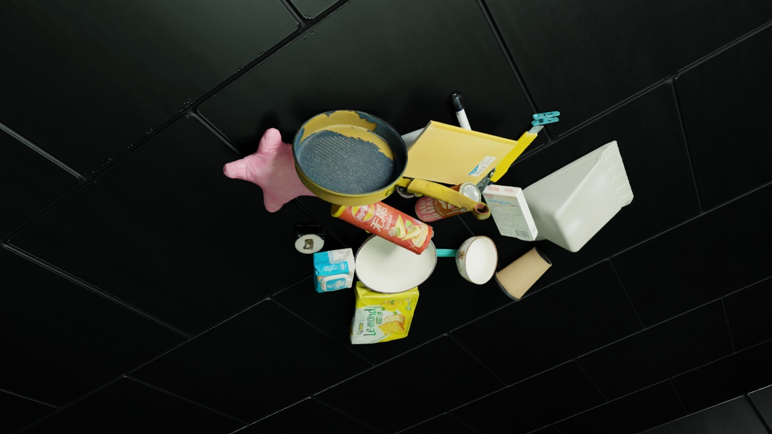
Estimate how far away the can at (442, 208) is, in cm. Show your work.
Edges: (415, 213), (480, 192)
Actual size parallel to the image plane: about 13.9 cm
Apparent size = sqrt((480 - 415)^2 + (213 - 192)^2) = 68 px
Focal length: about 550 px
Distance from the camera = focal length * actual size / apparent size = 550 * 13.9 / 68 = 112.4 cm
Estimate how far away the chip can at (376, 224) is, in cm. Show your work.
Edges: (332, 204), (427, 246)
Actual size parallel to the image plane: about 21.6 cm
Apparent size = sqrt((427 - 332)^2 + (246 - 204)^2) = 104 px
Distance from the camera = focal length * actual size / apparent size = 550 * 21.6 / 104 = 114.2 cm
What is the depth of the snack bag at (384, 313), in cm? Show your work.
Edges: (354, 313), (414, 312)
Actual size parallel to the image plane: about 15.4 cm
Apparent size = sqrt((414 - 354)^2 + (313 - 312)^2) = 60 px
Distance from the camera = focal length * actual size / apparent size = 550 * 15.4 / 60 = 141.2 cm
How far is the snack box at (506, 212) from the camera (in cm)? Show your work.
Edges: (499, 185), (521, 240)
Actual size parallel to the image plane: about 13.0 cm
Apparent size = sqrt((521 - 499)^2 + (240 - 185)^2) = 59 px
Distance from the camera = focal length * actual size / apparent size = 550 * 13.0 / 59 = 121.2 cm
